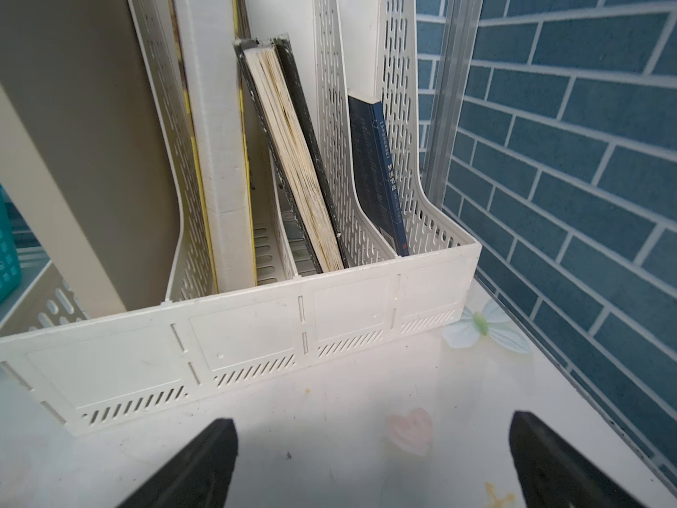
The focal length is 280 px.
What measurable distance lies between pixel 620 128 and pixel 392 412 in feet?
0.986

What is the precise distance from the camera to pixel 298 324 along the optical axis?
22.8cm

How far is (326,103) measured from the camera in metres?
0.359

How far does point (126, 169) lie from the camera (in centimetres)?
20.7

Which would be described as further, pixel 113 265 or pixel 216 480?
pixel 113 265

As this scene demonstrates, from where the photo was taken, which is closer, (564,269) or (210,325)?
(210,325)

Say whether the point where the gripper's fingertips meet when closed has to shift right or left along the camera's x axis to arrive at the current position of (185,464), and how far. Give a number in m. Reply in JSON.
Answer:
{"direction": "left", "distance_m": 0.049}

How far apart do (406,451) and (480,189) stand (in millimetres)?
355

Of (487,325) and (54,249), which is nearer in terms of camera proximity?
(54,249)

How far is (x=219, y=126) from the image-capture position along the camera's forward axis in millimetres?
211

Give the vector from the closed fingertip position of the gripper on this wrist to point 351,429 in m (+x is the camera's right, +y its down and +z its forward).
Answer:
(0.001, 0.071, 0.119)

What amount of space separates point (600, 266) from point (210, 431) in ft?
1.115

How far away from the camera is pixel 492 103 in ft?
1.240

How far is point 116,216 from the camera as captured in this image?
19.1cm

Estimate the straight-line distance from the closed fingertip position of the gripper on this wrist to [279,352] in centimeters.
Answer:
15.3

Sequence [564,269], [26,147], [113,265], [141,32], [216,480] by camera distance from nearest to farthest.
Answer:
[216,480], [26,147], [113,265], [141,32], [564,269]

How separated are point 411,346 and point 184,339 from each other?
193mm

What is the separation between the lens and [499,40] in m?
0.356

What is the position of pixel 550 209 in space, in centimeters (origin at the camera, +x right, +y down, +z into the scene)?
(24.2, -4.7, 30.4)

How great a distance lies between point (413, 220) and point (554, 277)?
0.173 metres

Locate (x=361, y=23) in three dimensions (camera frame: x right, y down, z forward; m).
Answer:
(0.033, -0.273, 0.368)

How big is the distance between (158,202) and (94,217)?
80 mm

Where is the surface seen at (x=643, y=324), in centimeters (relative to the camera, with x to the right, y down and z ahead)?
(26.6, 5.7, 22.1)

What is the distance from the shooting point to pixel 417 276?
0.808 feet

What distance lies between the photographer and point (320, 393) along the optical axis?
0.235 meters

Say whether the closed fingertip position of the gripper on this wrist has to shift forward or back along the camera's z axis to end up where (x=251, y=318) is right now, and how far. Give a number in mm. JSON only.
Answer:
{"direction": "forward", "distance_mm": 116}

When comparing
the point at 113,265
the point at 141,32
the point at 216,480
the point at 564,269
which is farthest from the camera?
the point at 564,269
